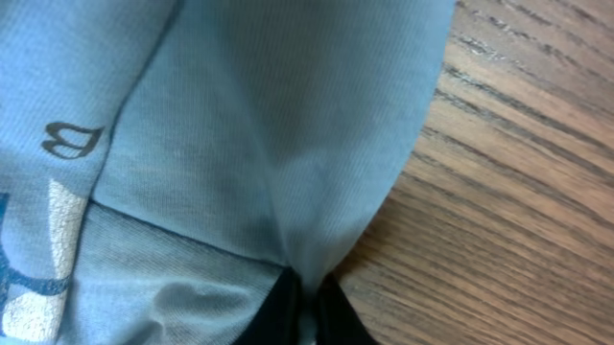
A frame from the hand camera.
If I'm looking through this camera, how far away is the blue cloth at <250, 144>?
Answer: about 8 cm
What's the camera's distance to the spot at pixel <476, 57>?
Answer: about 7 cm
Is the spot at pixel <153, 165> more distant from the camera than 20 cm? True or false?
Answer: false
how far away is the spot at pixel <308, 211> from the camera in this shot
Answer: about 8 cm
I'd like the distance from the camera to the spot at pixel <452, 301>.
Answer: about 10 cm
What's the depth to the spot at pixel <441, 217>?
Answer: about 9 cm
